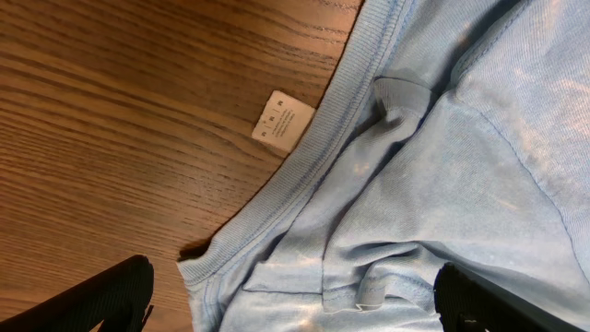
Q: How far off is point (x=515, y=65) from whoever took this picture (cm)? Number only.
A: 12.7
Q: Tell me how far into the scene point (x=380, y=13) sits, measured from the camera. (in cm) Number only.
A: 12.5
Q: As seen in the photo, which lies farther from the camera: point (x=84, y=304) or point (x=201, y=234)?
A: point (x=201, y=234)
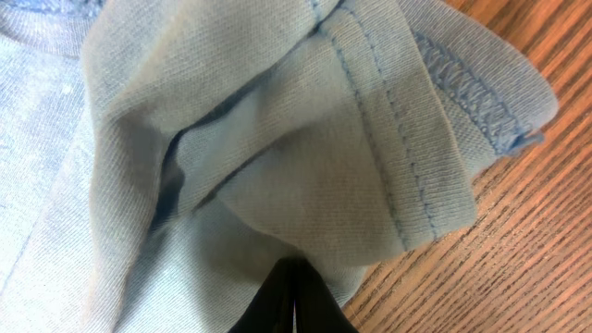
Q: How far off is point (x=144, y=104) from whoever took this picture (cm)? Number only.
A: 6.5
Q: Tell me how far into the scene point (x=495, y=263) sits, measured from the camera. (in cm) Number only.
A: 9.4
Q: As seen in the photo, which lies farther from the camera: point (x=139, y=310) or point (x=132, y=181)?
A: point (x=139, y=310)
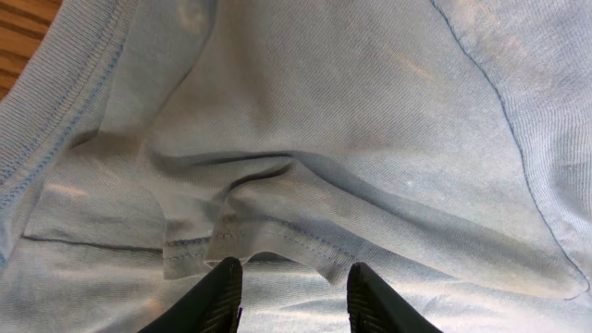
Q: How far off is point (x=353, y=285) from whoever took this picture (cm)? Number only.
A: 8.9
Q: Tell me how far into the scene point (x=71, y=166) sits, measured from the camera. (in cm) Number only.
A: 11.9
